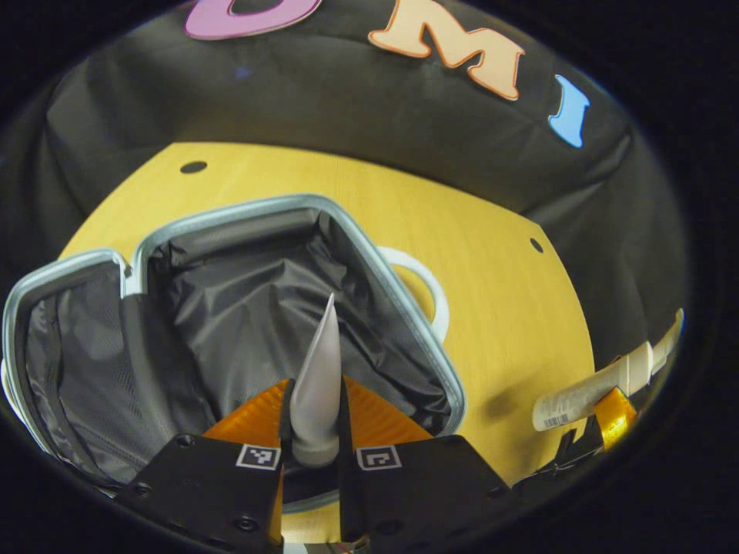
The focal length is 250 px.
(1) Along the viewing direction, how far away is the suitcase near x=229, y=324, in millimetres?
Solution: Approximately 217 mm
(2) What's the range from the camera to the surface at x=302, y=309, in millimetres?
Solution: Approximately 260 mm
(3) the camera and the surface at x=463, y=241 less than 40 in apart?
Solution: Yes
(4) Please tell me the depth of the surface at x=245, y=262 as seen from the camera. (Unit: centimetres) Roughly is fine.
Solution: Approximately 26 cm
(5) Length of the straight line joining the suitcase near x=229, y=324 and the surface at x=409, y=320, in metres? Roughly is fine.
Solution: Approximately 0.18 m
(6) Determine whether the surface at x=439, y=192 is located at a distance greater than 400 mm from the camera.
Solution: Yes
